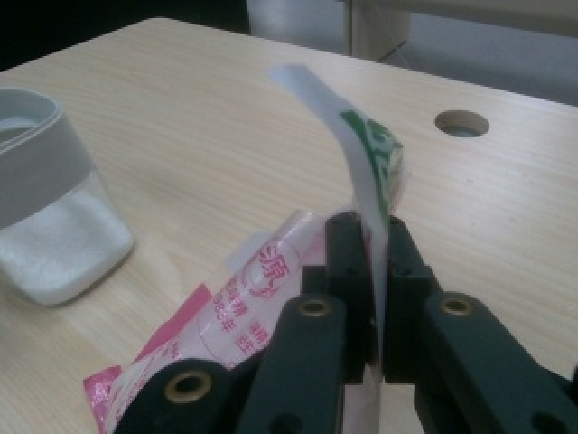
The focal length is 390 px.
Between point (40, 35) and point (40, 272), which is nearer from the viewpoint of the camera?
point (40, 272)

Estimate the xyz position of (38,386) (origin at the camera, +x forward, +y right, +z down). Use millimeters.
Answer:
(220, -132, 90)

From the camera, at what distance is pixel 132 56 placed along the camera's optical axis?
0.547m

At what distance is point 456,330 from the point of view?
0.197ft

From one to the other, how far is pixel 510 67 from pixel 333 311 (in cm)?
185.3

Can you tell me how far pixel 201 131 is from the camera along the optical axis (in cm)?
39.0

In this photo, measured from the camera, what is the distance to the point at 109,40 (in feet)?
1.977

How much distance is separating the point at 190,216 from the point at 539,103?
0.334 m

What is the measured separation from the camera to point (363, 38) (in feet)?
5.178

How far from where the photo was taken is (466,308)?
0.216ft

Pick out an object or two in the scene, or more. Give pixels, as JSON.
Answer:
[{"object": "clear jar", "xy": [24, 208]}, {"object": "pink-and-white printed bag", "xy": [241, 306]}]

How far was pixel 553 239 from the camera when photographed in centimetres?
24.1

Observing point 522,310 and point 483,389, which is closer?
point 483,389

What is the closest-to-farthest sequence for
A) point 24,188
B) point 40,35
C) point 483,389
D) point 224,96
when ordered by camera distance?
point 483,389 → point 24,188 → point 224,96 → point 40,35

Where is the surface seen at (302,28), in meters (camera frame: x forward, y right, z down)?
(2.036, 0.074, -0.982)

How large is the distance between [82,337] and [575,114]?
425mm

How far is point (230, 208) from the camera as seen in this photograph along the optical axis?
30.1 cm

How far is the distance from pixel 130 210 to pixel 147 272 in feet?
0.228
